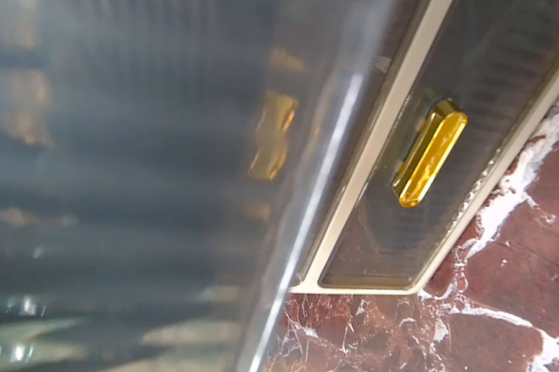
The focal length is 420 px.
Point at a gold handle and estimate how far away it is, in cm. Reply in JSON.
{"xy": [445, 121], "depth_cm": 17.1}
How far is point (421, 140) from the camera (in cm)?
17.9
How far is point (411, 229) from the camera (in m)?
0.21
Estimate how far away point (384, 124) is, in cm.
17.2
